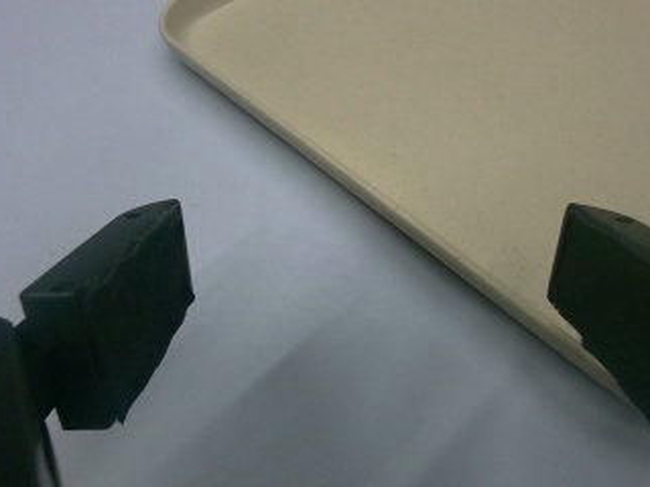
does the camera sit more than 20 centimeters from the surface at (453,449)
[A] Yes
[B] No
[B]

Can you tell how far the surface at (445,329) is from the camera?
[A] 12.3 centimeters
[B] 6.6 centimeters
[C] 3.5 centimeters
[A]

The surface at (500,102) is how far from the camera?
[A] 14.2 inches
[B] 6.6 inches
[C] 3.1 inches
[B]

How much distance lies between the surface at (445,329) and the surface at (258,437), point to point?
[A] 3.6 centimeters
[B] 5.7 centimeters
[B]

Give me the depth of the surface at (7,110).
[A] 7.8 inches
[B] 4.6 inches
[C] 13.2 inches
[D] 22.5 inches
[A]

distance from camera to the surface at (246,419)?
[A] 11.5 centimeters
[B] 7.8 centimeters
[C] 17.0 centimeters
[A]

